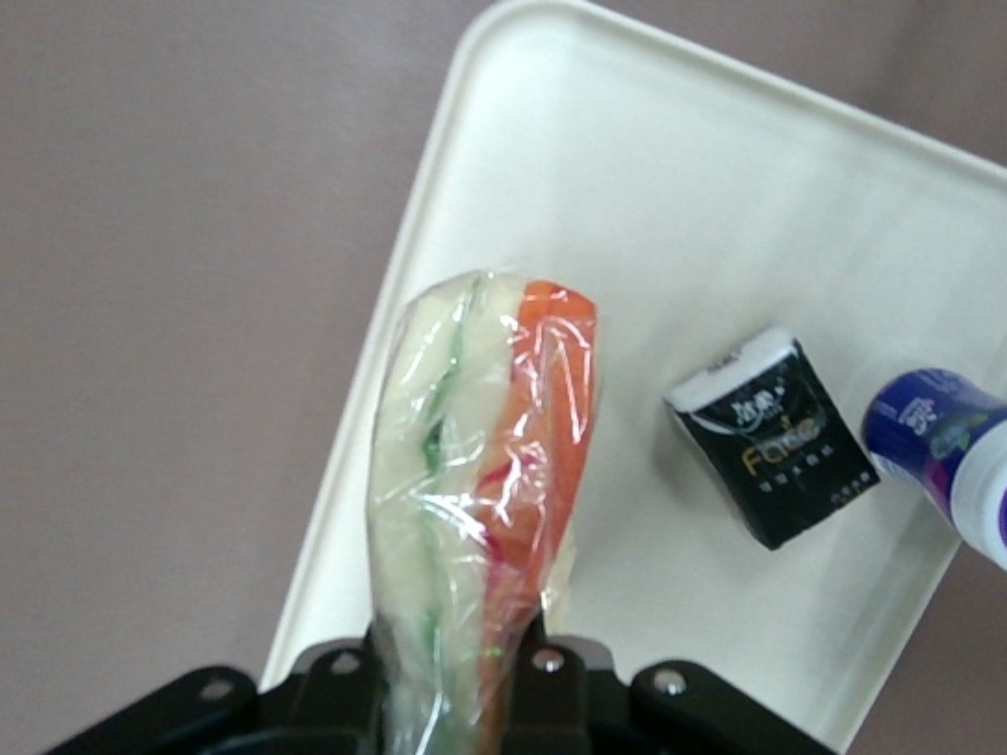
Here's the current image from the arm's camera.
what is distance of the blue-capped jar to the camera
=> 230 mm
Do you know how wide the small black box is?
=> 51 mm
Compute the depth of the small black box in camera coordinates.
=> 270 mm
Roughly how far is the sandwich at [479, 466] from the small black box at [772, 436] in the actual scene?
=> 173 mm
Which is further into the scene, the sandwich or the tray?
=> the tray
